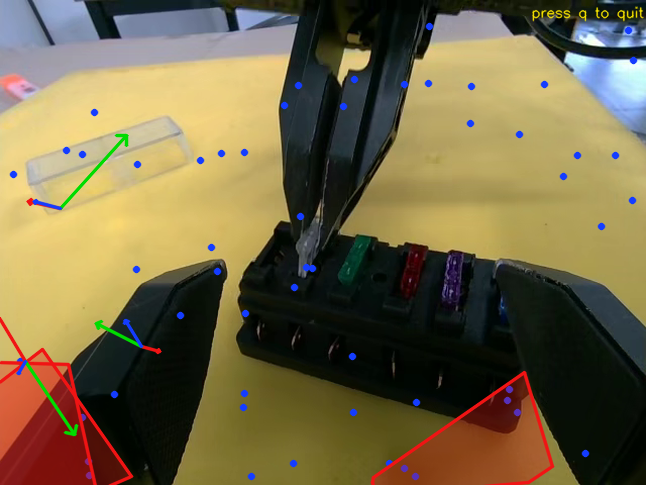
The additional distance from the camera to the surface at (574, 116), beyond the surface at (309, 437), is 14 cm.
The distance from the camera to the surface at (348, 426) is 13 cm.
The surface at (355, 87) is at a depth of 11 cm.
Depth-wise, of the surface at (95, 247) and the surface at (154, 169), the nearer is the surface at (95, 247).
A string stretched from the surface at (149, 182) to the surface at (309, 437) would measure 19 cm.
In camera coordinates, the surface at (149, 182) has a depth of 25 cm.
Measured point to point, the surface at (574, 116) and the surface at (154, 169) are 29 cm apart.
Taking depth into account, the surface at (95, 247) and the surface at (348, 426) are 16 cm apart.
